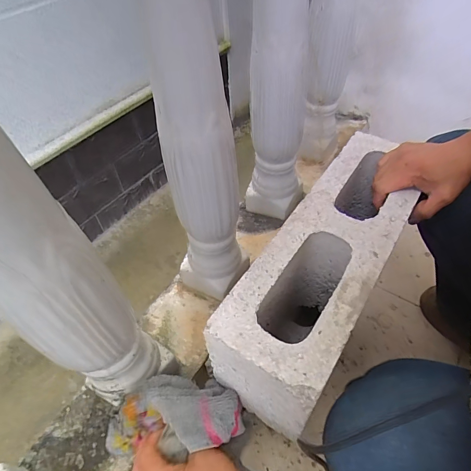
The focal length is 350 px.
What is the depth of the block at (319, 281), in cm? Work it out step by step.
Opposite edges: (382, 138), (247, 410)
True size ≈ 41.6 cm
Apparent size = √((382 - 247)² + (410 - 138)²) = 304 px
Distance = focal length · true size / apparent size = 350 · 41.6 / 304 = 47.9 cm
